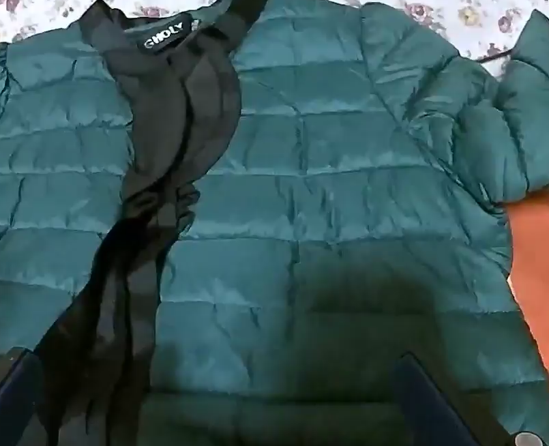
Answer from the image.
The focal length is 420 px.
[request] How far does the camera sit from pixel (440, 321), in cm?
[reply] approximately 19.8 cm
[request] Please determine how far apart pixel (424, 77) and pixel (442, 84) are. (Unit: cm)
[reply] approximately 1.5 cm
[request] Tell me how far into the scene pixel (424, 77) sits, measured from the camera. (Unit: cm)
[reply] approximately 29.4 cm
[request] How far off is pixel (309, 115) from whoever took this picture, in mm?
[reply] approximately 296 mm
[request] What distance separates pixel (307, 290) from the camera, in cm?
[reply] approximately 21.3 cm
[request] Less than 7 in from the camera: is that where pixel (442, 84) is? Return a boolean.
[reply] false
